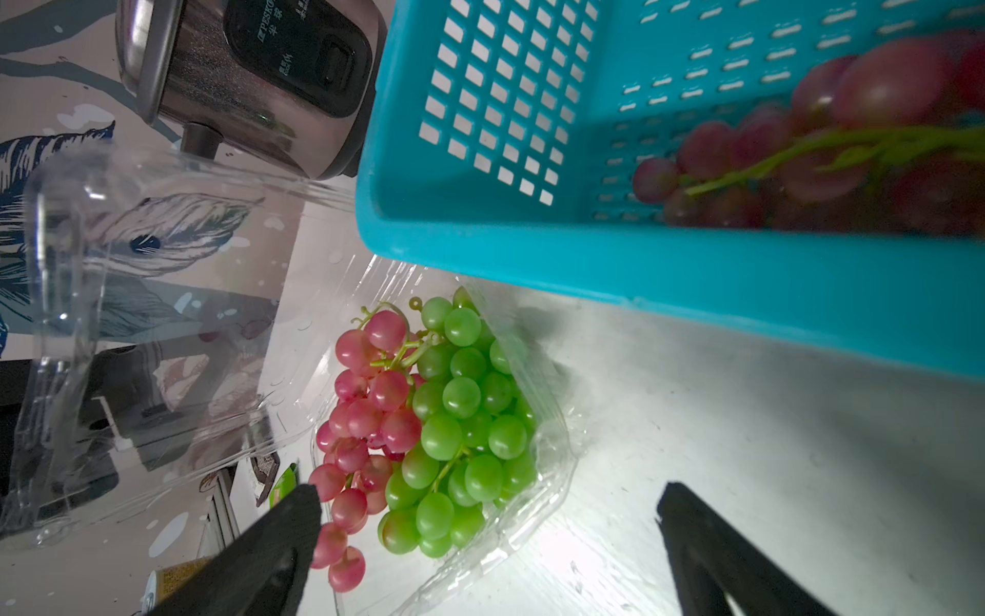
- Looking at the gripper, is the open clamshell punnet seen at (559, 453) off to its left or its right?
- Right, judging by the image.
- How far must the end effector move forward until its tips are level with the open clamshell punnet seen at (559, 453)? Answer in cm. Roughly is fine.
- About 6 cm.
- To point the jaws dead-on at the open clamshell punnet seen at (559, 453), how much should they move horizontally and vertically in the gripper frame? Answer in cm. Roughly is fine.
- Move the gripper 3 cm right and 5 cm down.
